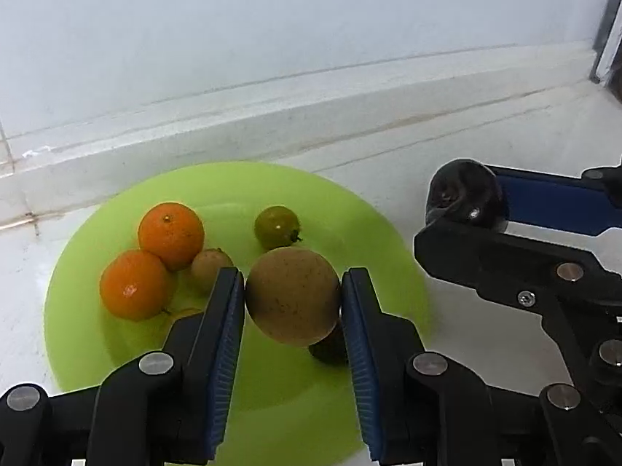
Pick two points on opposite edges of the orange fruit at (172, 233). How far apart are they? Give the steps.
True size ≈ 3.9 cm
Edges: (146, 214), (198, 252)
Size in the image = √((198 − 146)² + (252 − 214)²) = 64 px
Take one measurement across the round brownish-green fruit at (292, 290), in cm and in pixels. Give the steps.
True size ≈ 2.7 cm
Edges: (292, 247), (292, 345)
Size in the image = 345 − 247 = 98 px
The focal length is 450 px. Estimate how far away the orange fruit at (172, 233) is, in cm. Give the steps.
Depth = focal length × true size / size in the image = 450 × 3.9 / 64 = 27.4 cm
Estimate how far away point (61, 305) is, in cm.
22.0
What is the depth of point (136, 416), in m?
0.06
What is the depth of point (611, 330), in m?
0.07
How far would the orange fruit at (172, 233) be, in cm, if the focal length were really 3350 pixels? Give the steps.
Depth = focal length × true size / size in the image = 3350 × 3.9 / 64 = 204.1 cm
